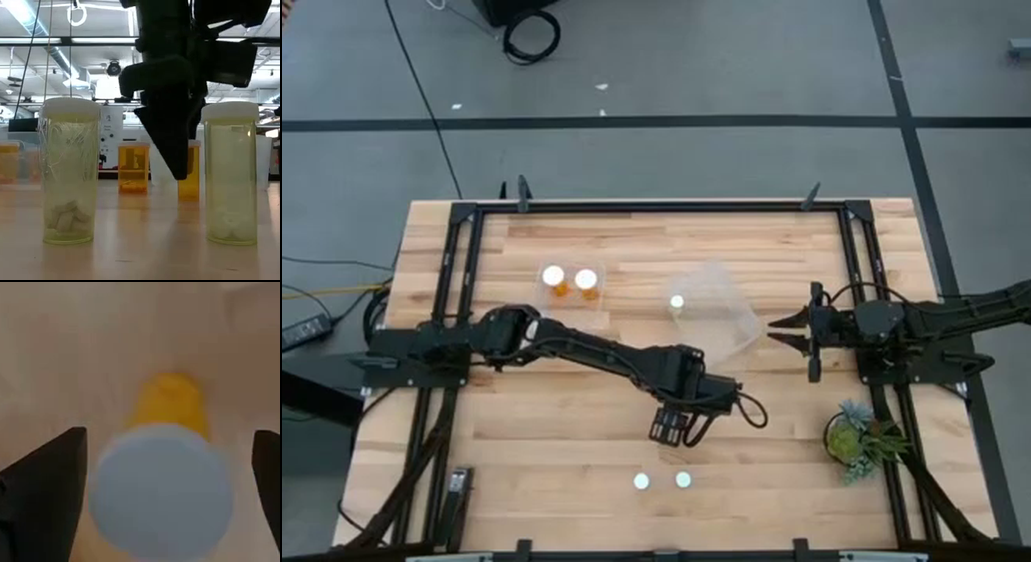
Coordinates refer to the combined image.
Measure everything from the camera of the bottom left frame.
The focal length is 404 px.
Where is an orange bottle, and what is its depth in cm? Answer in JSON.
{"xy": [158, 480], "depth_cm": 7.7}
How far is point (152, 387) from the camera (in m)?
0.125
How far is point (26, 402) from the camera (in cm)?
13.8
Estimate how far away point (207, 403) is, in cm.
13.2
